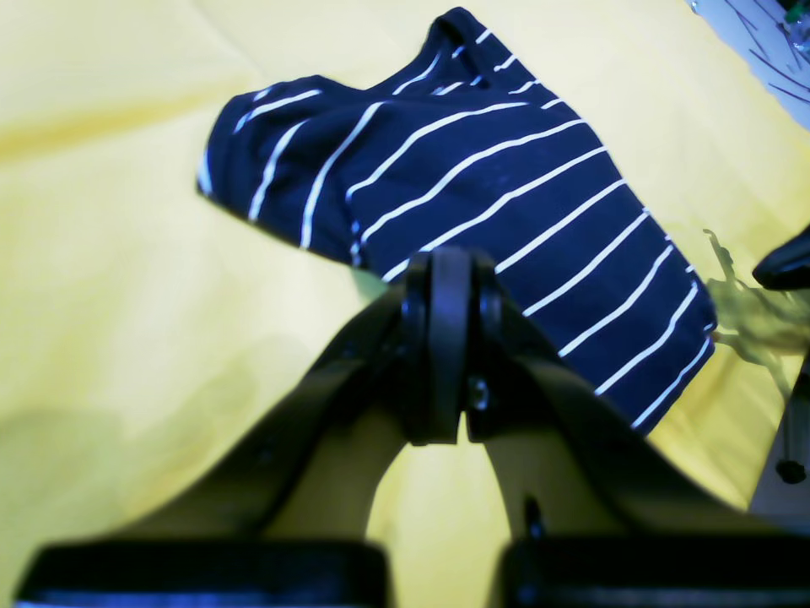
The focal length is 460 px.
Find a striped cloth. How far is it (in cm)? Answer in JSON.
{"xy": [450, 157], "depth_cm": 28.5}
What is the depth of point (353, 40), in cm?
31.6
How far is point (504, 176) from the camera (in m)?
0.30
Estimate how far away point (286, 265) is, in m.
0.23
